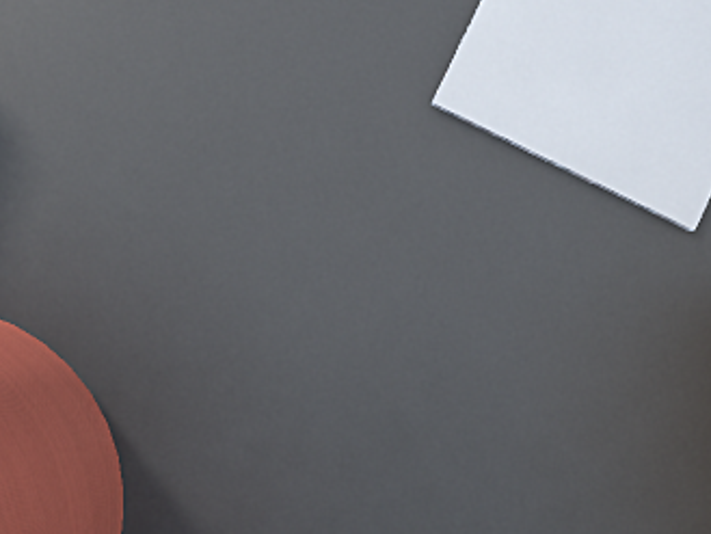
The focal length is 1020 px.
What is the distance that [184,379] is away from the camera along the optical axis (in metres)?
0.196

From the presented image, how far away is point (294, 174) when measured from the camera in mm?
199

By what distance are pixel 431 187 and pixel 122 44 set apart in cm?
6.7

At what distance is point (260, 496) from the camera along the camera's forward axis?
195mm

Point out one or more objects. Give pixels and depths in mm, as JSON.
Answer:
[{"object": "tile", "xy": [623, 39], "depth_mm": 203}]

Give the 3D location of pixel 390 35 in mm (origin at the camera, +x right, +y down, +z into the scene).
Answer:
(7, -46, 202)

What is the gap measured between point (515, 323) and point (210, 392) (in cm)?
6.1

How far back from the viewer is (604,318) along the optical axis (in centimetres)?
20.2

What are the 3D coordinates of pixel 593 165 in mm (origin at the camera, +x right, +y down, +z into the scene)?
(46, -20, 201)

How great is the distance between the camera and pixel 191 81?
0.653 feet

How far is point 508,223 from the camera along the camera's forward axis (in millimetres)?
202

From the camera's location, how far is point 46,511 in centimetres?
13.6

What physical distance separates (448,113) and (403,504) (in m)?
0.077

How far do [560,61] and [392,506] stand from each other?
0.092 metres

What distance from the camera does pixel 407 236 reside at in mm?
200
